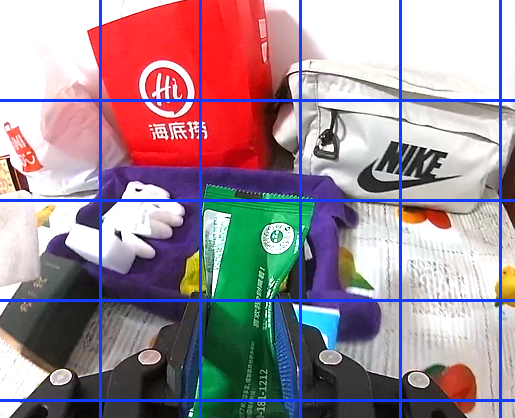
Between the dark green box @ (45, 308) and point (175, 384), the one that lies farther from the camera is the dark green box @ (45, 308).
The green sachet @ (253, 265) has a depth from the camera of 13 cm.
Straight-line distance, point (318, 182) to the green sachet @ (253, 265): 27 cm.
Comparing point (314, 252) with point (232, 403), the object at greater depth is point (314, 252).
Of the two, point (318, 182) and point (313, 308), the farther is point (318, 182).
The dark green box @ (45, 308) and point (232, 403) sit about 24 cm from each other.
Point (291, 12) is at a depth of 37 cm.
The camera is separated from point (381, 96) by 32 cm.
